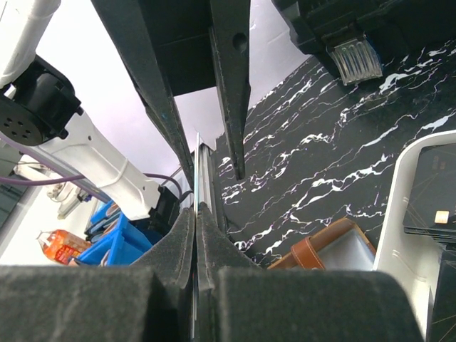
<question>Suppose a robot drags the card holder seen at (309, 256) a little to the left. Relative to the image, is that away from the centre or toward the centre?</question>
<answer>Toward the centre.</answer>
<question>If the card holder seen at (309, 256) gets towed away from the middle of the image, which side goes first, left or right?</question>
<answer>Right.</answer>
